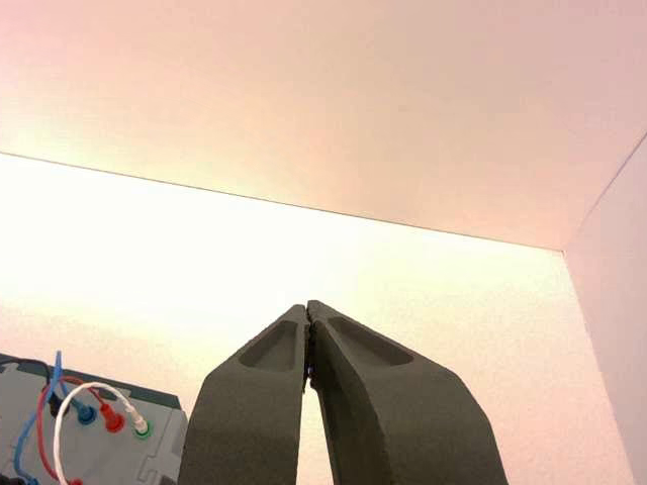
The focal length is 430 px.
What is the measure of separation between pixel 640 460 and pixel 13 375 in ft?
1.821

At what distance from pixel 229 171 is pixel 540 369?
17.72 inches

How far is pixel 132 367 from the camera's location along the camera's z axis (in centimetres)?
42.3

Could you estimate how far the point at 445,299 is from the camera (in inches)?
21.19

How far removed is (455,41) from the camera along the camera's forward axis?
448 millimetres

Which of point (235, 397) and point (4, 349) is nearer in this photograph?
point (235, 397)

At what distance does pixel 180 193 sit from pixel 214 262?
14.4 centimetres

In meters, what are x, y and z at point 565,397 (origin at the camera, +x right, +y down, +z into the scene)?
(0.249, 0.162, 0.471)

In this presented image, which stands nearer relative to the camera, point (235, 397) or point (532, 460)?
point (235, 397)

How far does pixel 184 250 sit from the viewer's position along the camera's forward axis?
0.538 m

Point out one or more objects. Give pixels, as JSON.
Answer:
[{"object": "wires", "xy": [61, 412]}]

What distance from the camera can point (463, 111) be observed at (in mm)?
498

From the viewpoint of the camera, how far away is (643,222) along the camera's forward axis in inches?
18.61

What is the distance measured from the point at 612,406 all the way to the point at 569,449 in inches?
3.05

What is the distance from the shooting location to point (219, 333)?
46.3 centimetres

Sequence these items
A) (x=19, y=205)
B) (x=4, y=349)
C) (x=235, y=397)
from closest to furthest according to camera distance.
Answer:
(x=235, y=397), (x=4, y=349), (x=19, y=205)

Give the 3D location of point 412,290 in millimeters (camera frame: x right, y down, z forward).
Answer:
(108, 59, 542)

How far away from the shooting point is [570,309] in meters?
0.554
